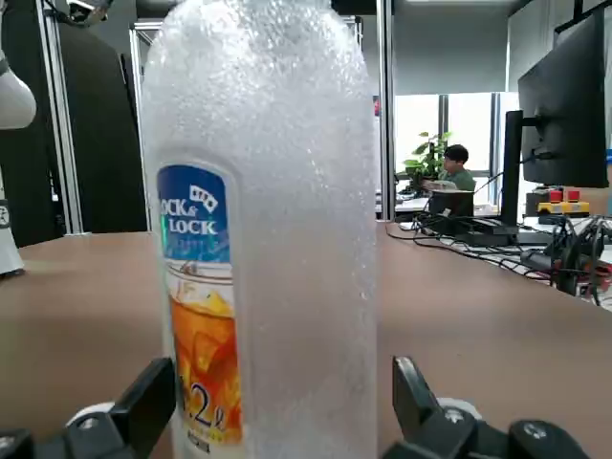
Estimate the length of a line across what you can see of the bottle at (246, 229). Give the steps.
True size ≈ 8.0 cm
Edges: (155, 230), (374, 228)
Size in pixels = sqrt((374 - 155)^2 + (230 - 228)^2) = 219 px
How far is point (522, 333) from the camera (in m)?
0.393
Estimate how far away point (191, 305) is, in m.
0.124
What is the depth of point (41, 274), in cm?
73.4
